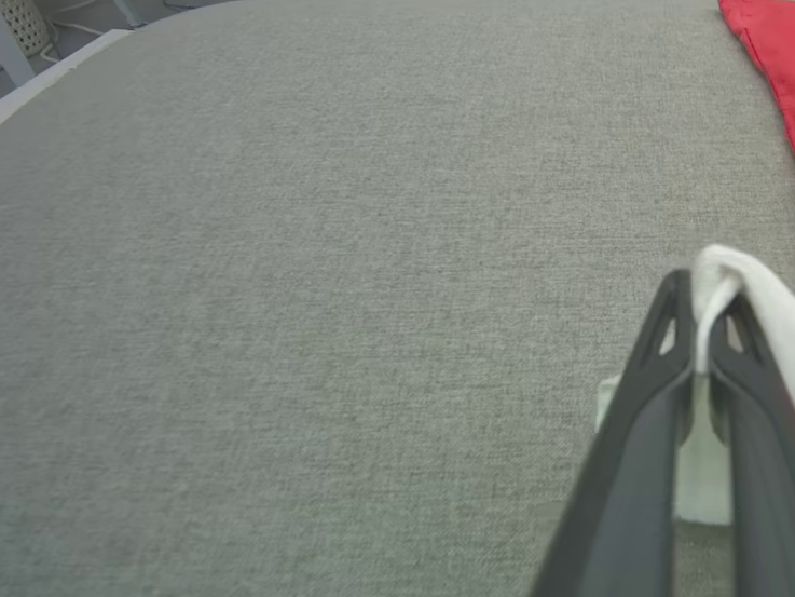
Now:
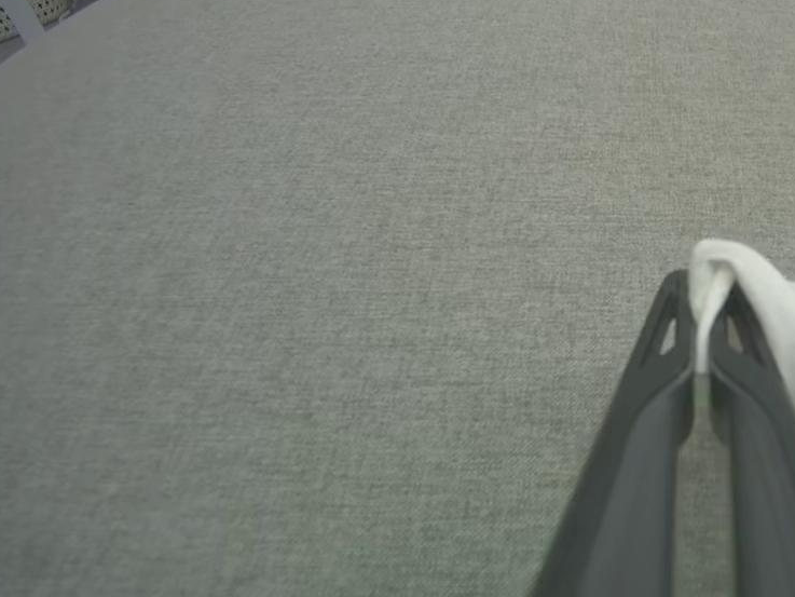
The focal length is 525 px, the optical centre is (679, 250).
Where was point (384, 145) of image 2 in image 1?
[401, 180]
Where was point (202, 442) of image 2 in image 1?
[260, 444]
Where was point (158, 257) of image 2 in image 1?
[203, 286]
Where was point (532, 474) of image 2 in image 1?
[548, 459]
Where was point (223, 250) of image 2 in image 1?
[264, 278]
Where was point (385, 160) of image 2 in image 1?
[403, 194]
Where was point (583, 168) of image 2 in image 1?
[579, 197]
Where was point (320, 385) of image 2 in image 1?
[361, 392]
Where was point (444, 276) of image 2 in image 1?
[463, 295]
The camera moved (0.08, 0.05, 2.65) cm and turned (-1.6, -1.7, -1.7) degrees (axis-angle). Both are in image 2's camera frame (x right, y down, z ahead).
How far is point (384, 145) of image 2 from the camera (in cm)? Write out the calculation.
Same point in image 1: (401, 180)
Lens distortion: small
Corrected for the turn = (401, 180) rotated by (1.6, 1.7, 1.7) degrees = (422, 158)
Shift in x = 422 - 384 = 38 px
Pixels from centre = 422 - 679 = -257 px
Depth = (focal length * move right - pixels from centre * move ahead) / shift = (525 * 0.08 - (-257) * 2.65) / 38 = (42 - (-681.05)) / 38 = 723.05 / 38 = 19.0 cm
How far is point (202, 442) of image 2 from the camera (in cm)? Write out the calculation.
Same point in image 1: (260, 444)
Lens distortion: too large to triangulate
Depth by eye ≈ 12.5 cm
